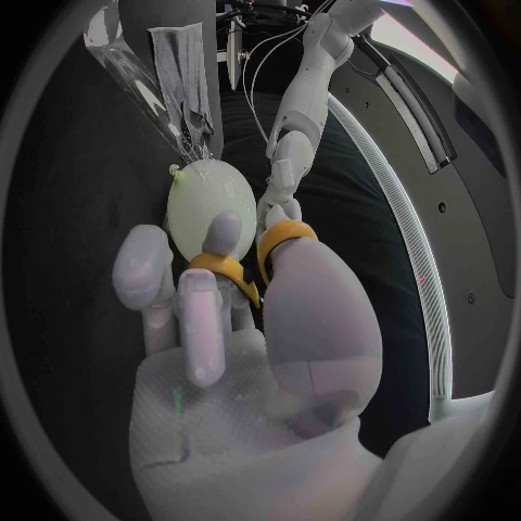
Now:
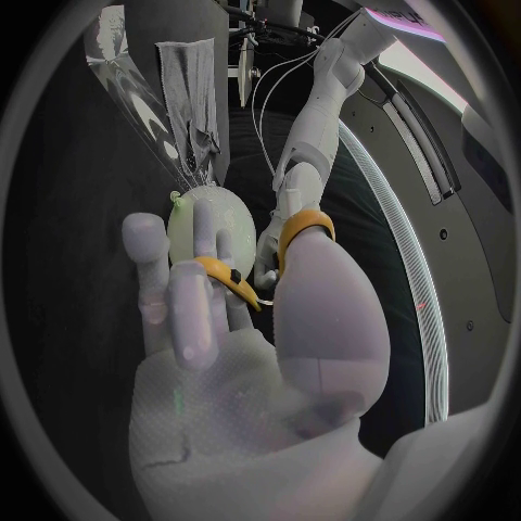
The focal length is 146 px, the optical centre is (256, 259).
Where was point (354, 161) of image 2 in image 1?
[349, 137]
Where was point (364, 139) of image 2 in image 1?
[359, 115]
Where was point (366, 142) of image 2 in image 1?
[361, 118]
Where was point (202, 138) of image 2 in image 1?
[196, 118]
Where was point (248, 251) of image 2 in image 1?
[249, 222]
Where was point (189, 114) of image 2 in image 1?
[182, 95]
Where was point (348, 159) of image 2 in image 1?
[344, 135]
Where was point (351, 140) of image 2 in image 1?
[344, 116]
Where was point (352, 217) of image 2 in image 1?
[350, 193]
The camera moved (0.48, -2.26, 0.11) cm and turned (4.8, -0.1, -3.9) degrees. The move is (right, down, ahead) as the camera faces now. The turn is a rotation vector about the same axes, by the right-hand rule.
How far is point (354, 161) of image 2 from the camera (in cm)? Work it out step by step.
Match in image 1: (349, 137)
Lens distortion: too large to triangulate
Estimated depth ≈ 169.9 cm
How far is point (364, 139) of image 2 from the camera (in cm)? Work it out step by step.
Match in image 1: (359, 115)
Lens distortion: too large to triangulate
Estimated depth ≈ 147.0 cm
